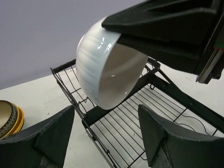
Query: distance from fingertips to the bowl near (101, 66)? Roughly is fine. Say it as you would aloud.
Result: Five centimetres
